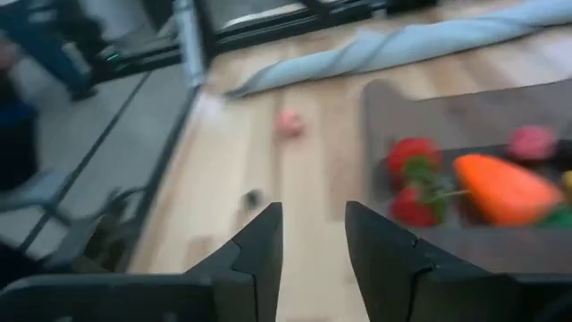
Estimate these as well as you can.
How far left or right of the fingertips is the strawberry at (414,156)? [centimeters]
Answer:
right 8.8 cm
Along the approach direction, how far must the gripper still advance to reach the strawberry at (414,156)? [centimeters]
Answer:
approx. 11.7 cm
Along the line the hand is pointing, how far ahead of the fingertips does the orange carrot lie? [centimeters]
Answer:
approx. 6.8 cm
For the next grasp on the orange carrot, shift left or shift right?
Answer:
right
